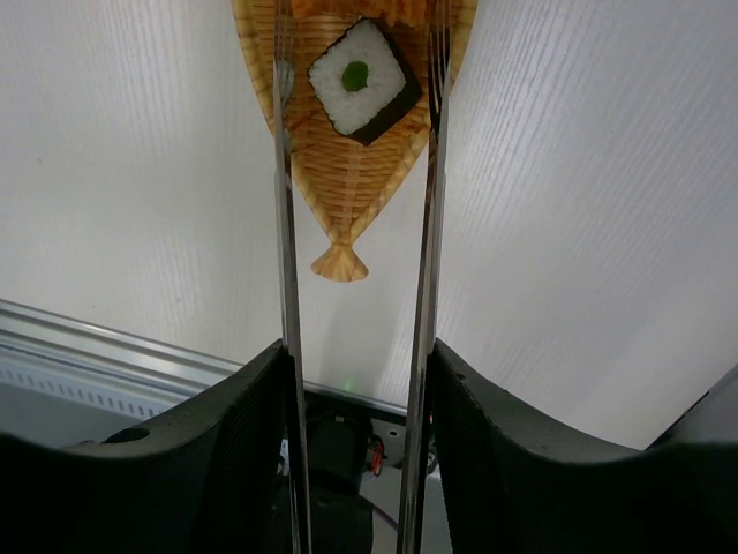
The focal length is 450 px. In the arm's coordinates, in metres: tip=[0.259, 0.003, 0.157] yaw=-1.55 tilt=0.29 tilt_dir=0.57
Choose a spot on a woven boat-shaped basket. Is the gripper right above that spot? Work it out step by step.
Woven boat-shaped basket: at (347, 179)
Where the gripper would land: (390, 204)
Error right in the image ≈ -0.024 m
Error up in the image ≈ 0.006 m
Image right, in the arm's axes = (cos(yaw), sin(yaw)) = (cos(-1.55), sin(-1.55)) = (0.021, -1.000)
Image up, in the arm's axes = (-sin(yaw), cos(yaw)) = (1.000, 0.021)
Move = error right × image right + error up × image up = -0.024 × (0.021, -1.000) + 0.006 × (1.000, 0.021) = (0.005, 0.024) m
New position = tip + move = (0.259, 0.003) + (0.005, 0.024) = (0.264, 0.027) m
Distance to move = √(0.005² + 0.024²) = 0.025 m
Lined up (within 0.02 m)? 0.025 ≥ 0.02, so no
